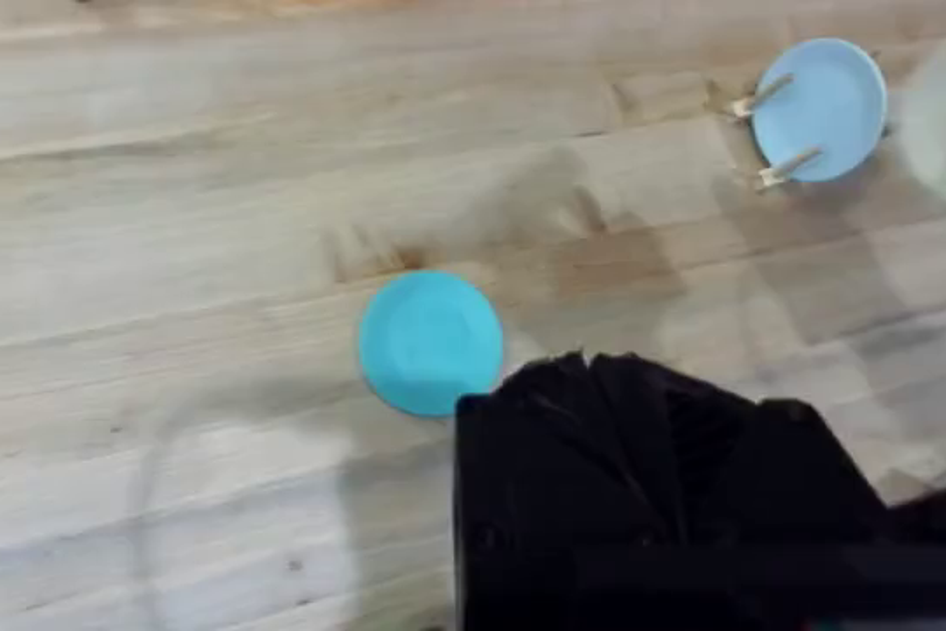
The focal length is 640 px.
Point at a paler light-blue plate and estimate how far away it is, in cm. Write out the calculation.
Location: (822, 107)
Edges: (786, 50), (843, 174)
Size in pixels = √((843 − 786)² + (174 − 50)²) = 136 px
Real size ≈ 11.5 cm
Depth = focal length × real size ÷ size in pixels = 640 × 11.5 ÷ 136 = 54.1 cm
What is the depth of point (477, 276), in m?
0.526
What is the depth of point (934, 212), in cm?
62.5
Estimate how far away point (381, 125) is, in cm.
52.9
